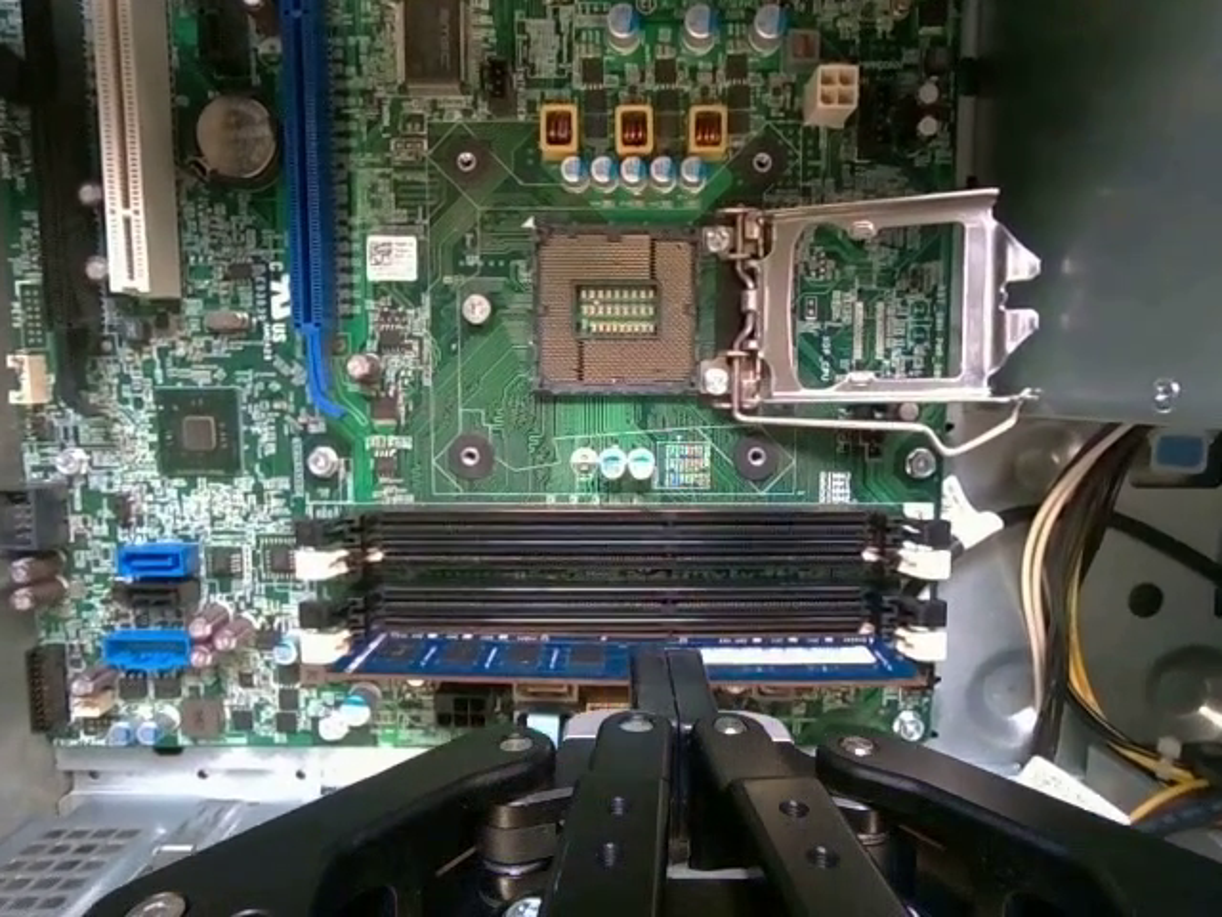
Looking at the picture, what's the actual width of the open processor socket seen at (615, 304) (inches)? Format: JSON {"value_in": 1.6}
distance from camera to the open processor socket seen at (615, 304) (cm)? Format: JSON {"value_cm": 19.4}
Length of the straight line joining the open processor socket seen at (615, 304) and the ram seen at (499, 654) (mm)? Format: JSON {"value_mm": 93}
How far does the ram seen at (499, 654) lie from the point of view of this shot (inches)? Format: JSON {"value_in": 7.4}
